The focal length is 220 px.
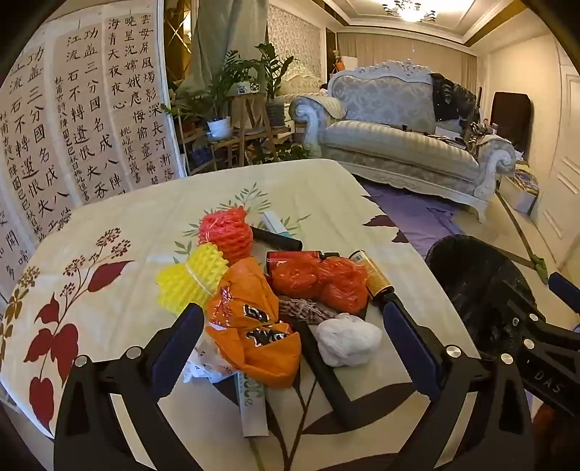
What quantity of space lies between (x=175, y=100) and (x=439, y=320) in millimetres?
1582

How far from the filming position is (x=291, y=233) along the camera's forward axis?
274mm

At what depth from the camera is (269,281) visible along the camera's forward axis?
0.181 metres

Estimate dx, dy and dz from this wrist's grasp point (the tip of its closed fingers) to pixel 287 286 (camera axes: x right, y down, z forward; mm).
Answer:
(-4, -1, 42)

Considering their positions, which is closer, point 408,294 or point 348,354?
point 348,354

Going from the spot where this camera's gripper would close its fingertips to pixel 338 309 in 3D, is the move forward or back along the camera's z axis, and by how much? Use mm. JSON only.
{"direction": "forward", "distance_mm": 36}

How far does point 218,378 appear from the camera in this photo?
0.132 metres

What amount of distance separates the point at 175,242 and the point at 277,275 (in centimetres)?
17.4

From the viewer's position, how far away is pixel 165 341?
0.234 ft

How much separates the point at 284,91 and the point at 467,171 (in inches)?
102.66

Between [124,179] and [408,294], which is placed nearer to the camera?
[408,294]

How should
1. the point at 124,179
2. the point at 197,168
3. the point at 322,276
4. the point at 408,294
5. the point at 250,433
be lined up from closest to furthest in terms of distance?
the point at 250,433, the point at 322,276, the point at 408,294, the point at 124,179, the point at 197,168

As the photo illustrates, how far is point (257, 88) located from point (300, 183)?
1218mm

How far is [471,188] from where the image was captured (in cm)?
125.8

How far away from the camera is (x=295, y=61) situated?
2909mm

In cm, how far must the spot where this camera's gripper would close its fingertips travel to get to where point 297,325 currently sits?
5.3

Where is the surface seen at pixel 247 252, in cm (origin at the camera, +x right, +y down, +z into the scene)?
(-4.6, 0.9, 22.4)

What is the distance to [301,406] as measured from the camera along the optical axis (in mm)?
126

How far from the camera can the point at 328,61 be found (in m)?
3.758

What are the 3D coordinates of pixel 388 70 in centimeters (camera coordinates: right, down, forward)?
(98.2, -178.2, 159.9)

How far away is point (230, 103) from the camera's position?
1263 mm

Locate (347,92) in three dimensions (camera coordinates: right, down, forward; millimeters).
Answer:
(549, -1534, 1835)

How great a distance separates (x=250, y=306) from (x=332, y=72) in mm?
5441

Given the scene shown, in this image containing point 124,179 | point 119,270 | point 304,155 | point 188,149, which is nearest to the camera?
point 119,270

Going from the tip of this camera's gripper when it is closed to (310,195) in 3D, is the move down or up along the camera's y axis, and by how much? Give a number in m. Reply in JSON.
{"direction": "up", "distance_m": 0.111}

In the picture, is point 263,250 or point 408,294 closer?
point 408,294

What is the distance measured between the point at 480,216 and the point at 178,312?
2.003m
